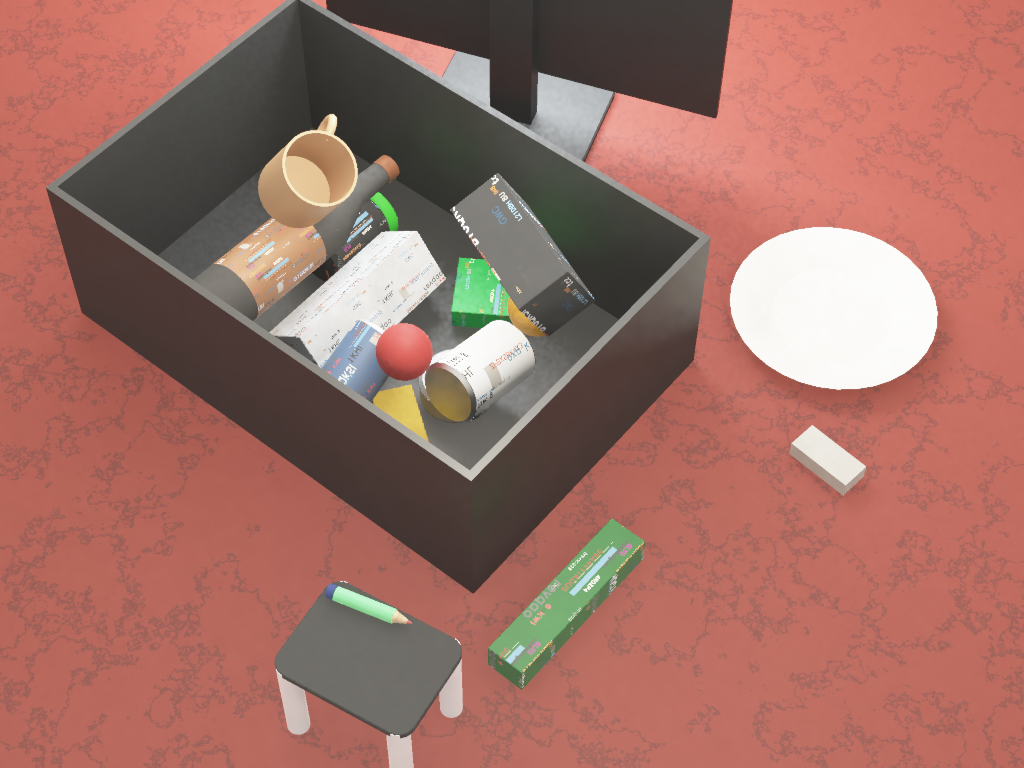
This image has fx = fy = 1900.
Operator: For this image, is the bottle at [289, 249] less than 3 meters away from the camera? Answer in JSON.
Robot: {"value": true}
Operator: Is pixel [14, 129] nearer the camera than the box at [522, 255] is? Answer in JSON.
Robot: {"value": false}
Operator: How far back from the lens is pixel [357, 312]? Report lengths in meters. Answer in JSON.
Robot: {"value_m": 2.14}
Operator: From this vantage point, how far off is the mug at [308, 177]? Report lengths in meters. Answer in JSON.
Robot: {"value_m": 2.12}
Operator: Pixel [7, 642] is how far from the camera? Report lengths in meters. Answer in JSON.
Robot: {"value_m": 1.98}
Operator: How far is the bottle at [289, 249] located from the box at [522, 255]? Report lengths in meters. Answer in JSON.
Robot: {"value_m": 0.29}
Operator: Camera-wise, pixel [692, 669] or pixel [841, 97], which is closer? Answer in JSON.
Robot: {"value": "pixel [692, 669]"}
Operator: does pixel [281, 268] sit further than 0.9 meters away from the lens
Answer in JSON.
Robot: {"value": true}
